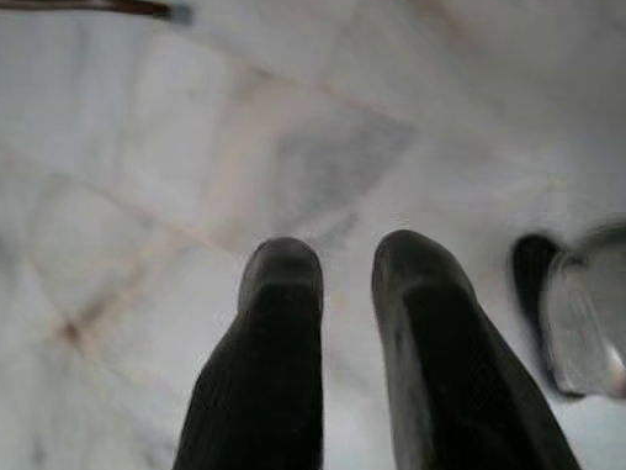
How far is it from pixel (x=420, y=131) over to pixel (x=252, y=96)?
A. 24 cm
B. 101 cm
C. 12 cm
D. 49 cm
A
How much is the distance from pixel (x=160, y=436) to pixel (x=19, y=243)?
A. 39 cm
B. 86 cm
C. 8 cm
D. 18 cm
A
Estimate the distance between the camera and pixel (x=26, y=264).
A. 120 cm
B. 59 cm
C. 84 cm
C
